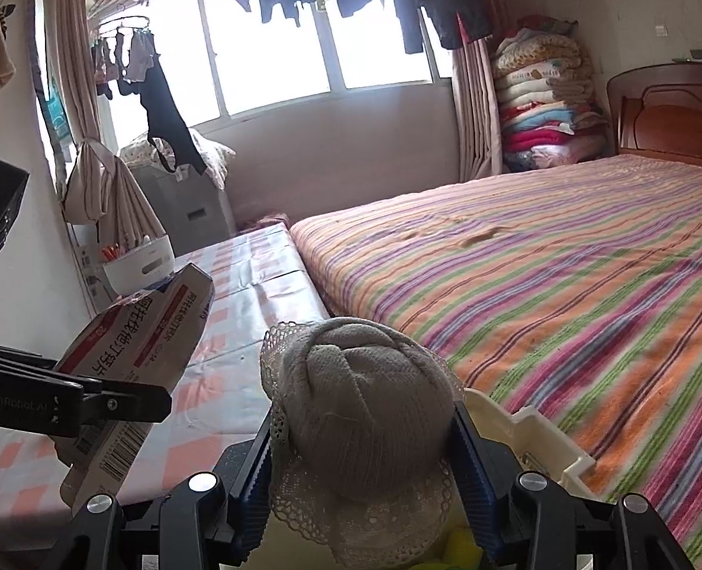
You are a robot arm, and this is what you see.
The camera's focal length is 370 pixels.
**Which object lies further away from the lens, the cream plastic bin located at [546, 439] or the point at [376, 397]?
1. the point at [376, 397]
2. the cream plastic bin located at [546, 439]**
2. the cream plastic bin located at [546, 439]

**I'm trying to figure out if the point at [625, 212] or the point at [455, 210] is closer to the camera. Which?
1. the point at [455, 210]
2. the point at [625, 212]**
2. the point at [625, 212]

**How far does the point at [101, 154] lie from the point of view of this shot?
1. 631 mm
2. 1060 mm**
2. 1060 mm

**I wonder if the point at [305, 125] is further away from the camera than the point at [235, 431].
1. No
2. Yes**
2. Yes

